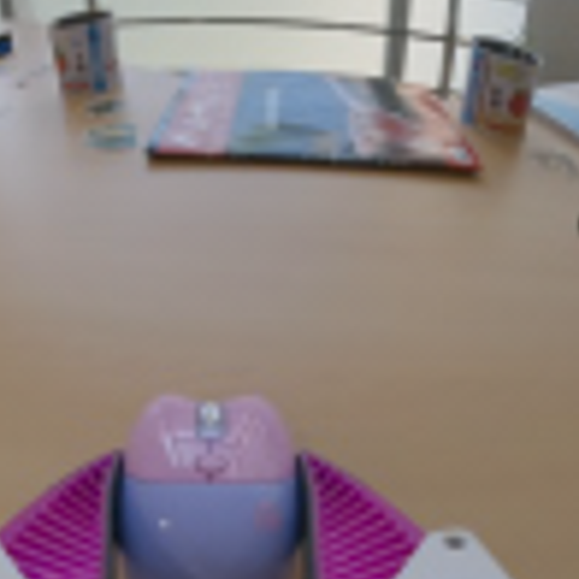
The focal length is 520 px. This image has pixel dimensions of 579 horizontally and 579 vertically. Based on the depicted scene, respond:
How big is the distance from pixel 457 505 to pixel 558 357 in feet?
0.380

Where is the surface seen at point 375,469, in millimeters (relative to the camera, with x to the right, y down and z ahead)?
(40, 79, 217)

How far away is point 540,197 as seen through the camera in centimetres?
39.1

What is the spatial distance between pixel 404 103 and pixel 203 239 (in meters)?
0.288

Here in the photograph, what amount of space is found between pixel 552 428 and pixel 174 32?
1870 mm

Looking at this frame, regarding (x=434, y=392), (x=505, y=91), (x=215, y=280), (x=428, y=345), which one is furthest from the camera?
(x=505, y=91)

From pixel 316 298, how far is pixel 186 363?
0.276 ft

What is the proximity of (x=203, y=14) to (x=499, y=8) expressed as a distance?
3.520 ft

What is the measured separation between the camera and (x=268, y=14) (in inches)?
64.88

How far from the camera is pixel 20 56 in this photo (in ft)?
2.084

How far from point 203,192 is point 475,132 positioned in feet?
0.919

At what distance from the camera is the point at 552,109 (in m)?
0.516

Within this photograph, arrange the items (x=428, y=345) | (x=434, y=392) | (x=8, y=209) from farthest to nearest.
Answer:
(x=8, y=209) → (x=428, y=345) → (x=434, y=392)

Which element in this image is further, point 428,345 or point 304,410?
point 428,345

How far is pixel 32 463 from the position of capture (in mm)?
203

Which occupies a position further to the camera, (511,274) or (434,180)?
(434,180)

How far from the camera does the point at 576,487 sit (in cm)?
20.8

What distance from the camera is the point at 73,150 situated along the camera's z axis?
16.24 inches

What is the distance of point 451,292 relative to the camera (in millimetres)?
304

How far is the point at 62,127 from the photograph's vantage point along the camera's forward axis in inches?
17.64

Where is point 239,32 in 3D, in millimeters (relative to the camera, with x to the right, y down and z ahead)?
(-155, -926, 1701)

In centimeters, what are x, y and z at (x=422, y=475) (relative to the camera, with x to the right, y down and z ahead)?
(6.2, 8.2, 21.6)

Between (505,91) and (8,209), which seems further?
(505,91)
